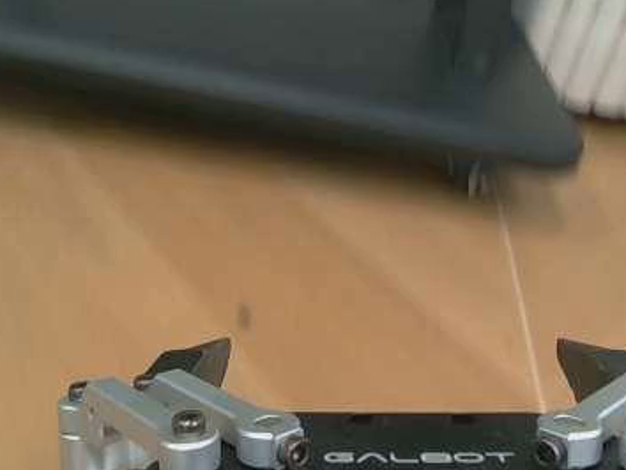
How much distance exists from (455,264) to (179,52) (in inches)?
10.63

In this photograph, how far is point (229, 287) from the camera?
0.46 metres

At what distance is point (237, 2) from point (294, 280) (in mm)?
317

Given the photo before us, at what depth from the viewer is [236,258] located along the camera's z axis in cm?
48.6

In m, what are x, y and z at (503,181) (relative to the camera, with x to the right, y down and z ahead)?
(0.181, -0.051, 0.645)

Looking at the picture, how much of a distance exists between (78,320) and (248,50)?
267mm

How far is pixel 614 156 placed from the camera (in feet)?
2.44

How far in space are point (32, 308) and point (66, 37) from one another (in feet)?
0.74

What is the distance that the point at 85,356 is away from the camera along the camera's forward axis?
1.292 ft

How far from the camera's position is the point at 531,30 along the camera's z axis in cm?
77.8

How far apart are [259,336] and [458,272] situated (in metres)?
0.17

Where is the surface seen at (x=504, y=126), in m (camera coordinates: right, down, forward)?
(0.153, -0.087, 0.541)

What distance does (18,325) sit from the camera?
40.4 cm

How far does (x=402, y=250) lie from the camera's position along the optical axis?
0.53 m

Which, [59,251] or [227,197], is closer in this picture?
[59,251]

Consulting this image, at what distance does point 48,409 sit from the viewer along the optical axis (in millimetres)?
364

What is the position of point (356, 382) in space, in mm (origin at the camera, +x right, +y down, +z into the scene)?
(26, 86, 412)

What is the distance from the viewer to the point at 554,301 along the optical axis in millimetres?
509

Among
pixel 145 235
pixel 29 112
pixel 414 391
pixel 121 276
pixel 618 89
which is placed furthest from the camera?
pixel 618 89

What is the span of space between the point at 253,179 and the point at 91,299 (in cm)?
18.5

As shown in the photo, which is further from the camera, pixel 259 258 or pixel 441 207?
pixel 441 207

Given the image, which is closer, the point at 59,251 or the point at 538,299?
the point at 59,251

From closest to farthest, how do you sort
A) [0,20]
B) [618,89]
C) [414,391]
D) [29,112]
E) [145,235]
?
1. [414,391]
2. [145,235]
3. [0,20]
4. [29,112]
5. [618,89]
